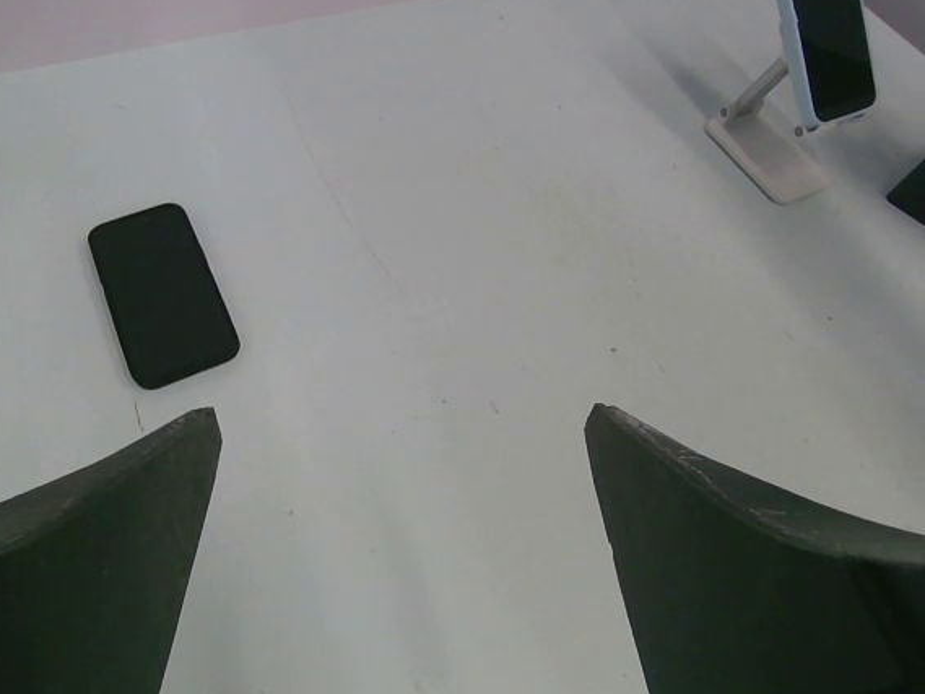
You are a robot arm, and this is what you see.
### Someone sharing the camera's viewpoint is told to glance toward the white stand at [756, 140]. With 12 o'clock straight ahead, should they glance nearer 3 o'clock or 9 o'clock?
3 o'clock

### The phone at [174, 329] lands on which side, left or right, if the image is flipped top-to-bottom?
left

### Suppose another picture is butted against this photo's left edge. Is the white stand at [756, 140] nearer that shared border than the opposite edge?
no

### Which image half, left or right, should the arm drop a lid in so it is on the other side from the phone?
right

